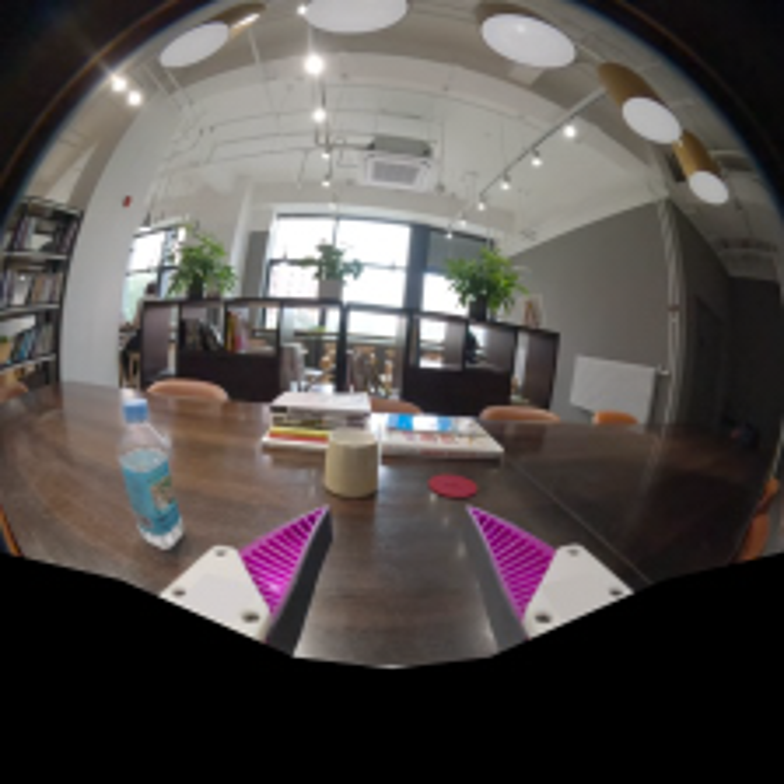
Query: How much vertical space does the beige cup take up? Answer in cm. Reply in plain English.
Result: In this pose, the height of the beige cup is 8.8cm.
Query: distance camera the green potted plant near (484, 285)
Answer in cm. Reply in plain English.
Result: The camera depth at the green potted plant near (484, 285) is 188.4cm.
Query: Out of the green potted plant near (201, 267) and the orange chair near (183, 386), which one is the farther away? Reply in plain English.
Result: Given the green potted plant near (201, 267) and the orange chair near (183, 386), the farther one from the lens is the green potted plant.
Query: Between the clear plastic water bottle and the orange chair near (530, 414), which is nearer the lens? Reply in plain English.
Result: Between the clear plastic water bottle and the orange chair near (530, 414), the nearer to the camera turns out to be the clear plastic water bottle.
